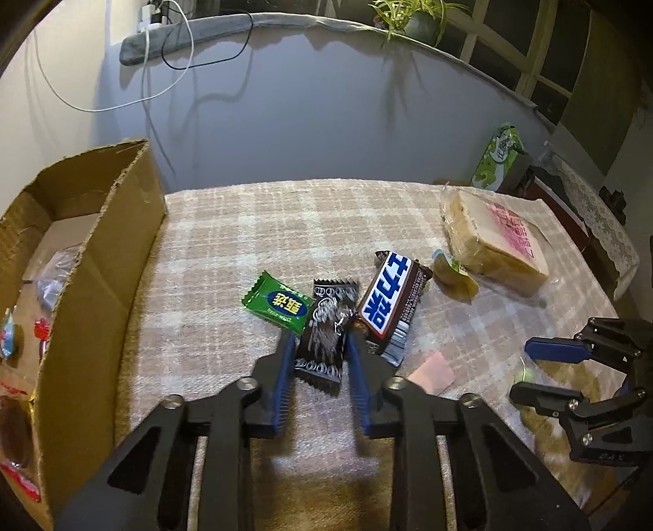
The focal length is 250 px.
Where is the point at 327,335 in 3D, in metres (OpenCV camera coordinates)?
(0.003, 0.031, 0.119)

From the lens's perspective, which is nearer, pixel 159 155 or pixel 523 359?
pixel 523 359

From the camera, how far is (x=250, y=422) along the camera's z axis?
0.06 m

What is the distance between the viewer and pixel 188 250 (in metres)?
0.15

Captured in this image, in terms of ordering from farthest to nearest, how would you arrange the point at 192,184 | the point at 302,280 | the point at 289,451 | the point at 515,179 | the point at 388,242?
the point at 515,179 > the point at 192,184 > the point at 388,242 > the point at 302,280 > the point at 289,451

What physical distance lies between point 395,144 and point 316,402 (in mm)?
722

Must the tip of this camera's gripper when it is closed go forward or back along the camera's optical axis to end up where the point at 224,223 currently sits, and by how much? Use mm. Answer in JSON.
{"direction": "forward", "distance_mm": 43}

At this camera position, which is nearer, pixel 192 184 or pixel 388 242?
pixel 388 242

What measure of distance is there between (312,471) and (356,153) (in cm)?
71.1

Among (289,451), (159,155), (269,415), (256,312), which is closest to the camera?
(269,415)

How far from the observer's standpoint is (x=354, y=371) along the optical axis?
0.307 ft

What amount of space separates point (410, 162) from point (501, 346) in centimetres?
70.7

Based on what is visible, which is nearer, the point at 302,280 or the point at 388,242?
the point at 302,280

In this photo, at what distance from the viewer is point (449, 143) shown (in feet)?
2.19

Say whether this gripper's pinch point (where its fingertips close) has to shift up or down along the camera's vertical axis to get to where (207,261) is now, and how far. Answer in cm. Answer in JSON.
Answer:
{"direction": "up", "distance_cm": 4.1}

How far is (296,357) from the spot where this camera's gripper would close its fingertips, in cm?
2.0

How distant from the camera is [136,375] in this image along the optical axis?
0.326 feet

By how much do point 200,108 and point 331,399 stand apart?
2.011 ft

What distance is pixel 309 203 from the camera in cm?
20.2

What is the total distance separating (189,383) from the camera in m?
0.11

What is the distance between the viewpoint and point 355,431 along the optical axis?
0.344 feet

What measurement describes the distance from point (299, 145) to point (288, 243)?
0.52 meters

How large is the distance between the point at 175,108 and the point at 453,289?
631 mm

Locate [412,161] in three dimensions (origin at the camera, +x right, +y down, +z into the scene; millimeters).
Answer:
(288, -348, 709)

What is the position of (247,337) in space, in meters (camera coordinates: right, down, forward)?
(-0.040, 0.035, 0.127)

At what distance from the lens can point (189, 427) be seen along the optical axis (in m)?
0.06

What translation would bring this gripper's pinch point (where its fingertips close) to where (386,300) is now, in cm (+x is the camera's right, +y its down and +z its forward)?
(3.5, -1.9, 0.1)
